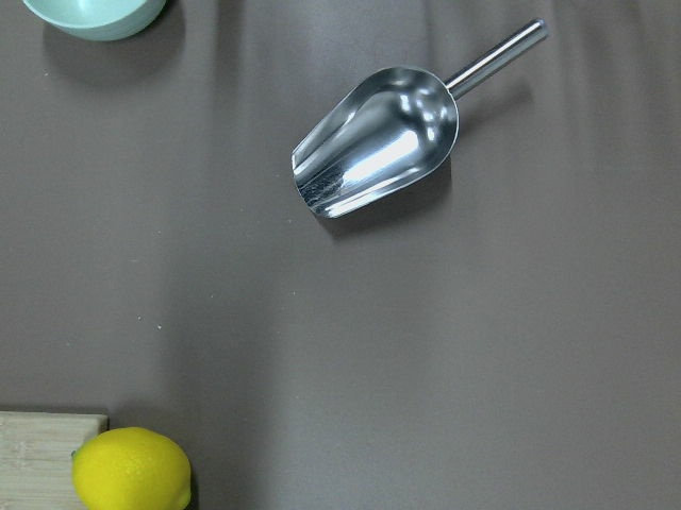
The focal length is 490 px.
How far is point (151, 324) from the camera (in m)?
0.419
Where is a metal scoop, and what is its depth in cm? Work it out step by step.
Location: (391, 132)
Endpoints: (399, 67), (447, 154)
Apparent size = √((447 - 399)² + (154 - 67)²) = 99 px
Physical size ≈ 8.3 cm
Depth = focal length × physical size / apparent size = 490 × 8.3 / 99 = 41.1 cm
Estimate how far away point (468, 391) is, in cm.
40.5
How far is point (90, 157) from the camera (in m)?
0.443
